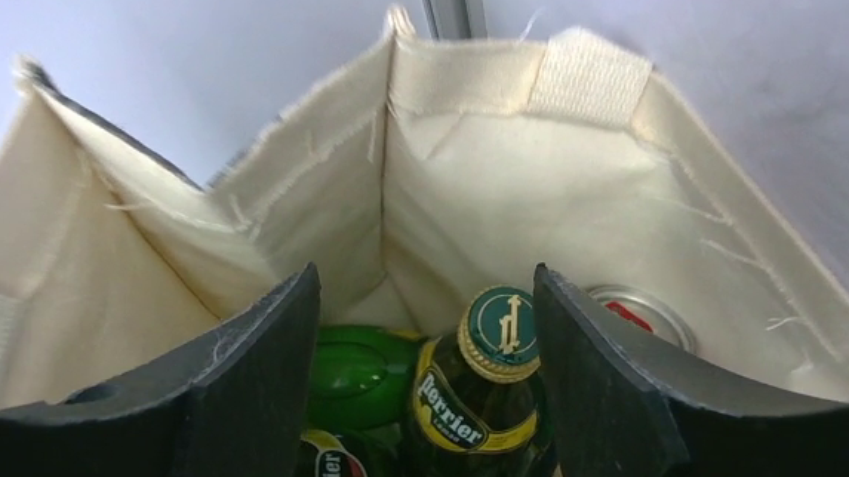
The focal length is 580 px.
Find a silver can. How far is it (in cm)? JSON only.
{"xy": [628, 302], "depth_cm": 26.8}
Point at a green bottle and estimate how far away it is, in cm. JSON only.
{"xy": [365, 363], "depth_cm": 37.2}
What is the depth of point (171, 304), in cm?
28.5
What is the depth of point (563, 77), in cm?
21.8
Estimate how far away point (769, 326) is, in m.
0.202
